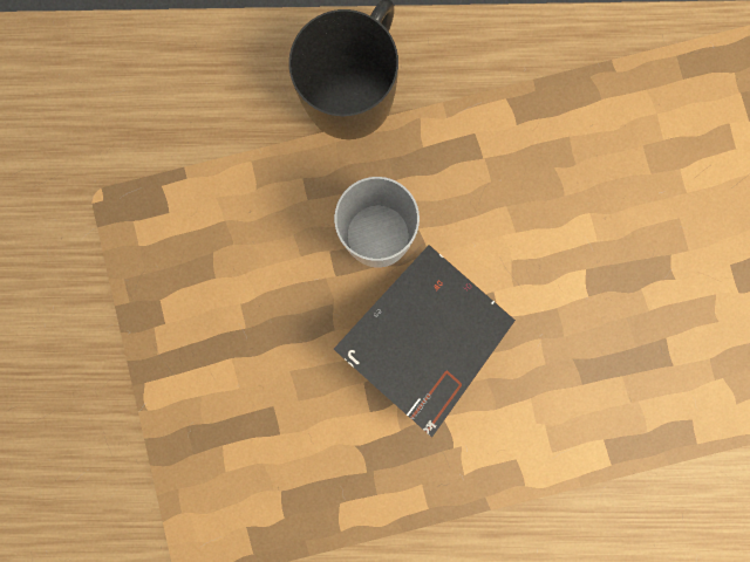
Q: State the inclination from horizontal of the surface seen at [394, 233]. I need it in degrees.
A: 0
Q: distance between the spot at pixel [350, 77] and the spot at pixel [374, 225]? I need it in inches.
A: 5.2
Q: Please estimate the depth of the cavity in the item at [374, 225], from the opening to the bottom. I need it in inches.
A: 3.4
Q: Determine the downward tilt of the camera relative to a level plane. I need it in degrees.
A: 86
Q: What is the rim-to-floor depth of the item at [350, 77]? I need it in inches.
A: 2.7
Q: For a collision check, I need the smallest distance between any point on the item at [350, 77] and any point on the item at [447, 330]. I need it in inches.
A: 4.2
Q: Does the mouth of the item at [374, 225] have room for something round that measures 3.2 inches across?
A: no
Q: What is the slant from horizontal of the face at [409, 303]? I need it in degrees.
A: 29
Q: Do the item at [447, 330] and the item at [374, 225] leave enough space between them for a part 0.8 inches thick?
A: no
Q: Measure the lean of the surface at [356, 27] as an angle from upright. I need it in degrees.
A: 1
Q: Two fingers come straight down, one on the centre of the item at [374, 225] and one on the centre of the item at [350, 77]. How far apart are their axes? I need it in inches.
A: 4.9
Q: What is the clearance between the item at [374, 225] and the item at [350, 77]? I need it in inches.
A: 2.1
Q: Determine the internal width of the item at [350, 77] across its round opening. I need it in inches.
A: 3.1
